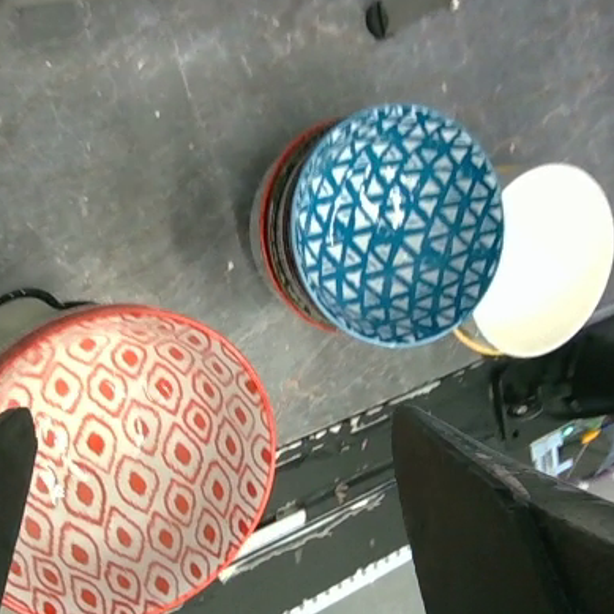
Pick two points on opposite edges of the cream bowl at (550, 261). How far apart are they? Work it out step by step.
True size ≈ 11.7 cm
Edge pixels: (527, 356), (572, 167)
Size in the image = sqrt((572 - 527)^2 + (356 - 167)^2) = 194 px
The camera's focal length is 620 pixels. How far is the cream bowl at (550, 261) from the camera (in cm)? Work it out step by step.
Distance from the camera = focal length * true size / size in the image = 620 * 11.7 / 194 = 37.4 cm
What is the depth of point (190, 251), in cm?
36.4
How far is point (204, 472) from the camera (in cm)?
25.8
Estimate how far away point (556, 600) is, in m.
0.077
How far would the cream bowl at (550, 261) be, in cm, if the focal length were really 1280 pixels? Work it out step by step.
Distance from the camera = focal length * true size / size in the image = 1280 * 11.7 / 194 = 77.2 cm
